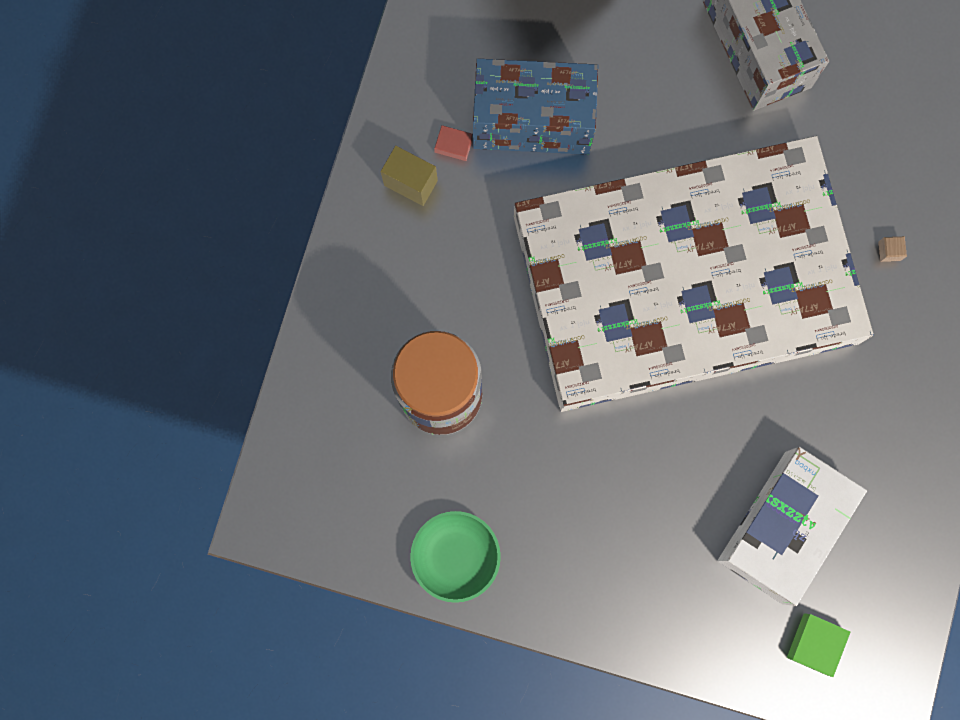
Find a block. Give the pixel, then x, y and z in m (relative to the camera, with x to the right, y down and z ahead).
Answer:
(453, 143), at (-0.028, -0.226, 1.317)

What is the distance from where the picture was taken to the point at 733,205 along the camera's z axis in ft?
4.146

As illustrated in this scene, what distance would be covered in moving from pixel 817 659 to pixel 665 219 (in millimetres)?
454

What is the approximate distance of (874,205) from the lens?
1318 millimetres

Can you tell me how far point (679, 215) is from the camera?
4.142 feet

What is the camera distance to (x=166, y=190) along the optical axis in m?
1.980

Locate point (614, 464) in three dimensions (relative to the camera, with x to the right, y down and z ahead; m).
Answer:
(0.136, 0.106, 1.275)

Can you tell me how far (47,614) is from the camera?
6.148 ft

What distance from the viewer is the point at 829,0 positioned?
4.447ft

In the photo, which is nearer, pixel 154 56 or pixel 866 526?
pixel 866 526

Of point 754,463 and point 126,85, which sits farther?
point 126,85

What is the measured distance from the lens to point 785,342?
124.1 centimetres

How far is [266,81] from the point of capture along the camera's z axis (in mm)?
2009

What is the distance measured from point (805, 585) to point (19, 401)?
1.256m

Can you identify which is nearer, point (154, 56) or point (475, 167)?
point (475, 167)

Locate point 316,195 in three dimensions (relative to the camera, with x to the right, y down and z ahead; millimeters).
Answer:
(-256, -258, 1977)

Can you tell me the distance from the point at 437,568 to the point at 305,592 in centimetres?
67.3

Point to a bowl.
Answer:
(455, 556)

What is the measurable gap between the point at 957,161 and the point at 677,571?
0.523m
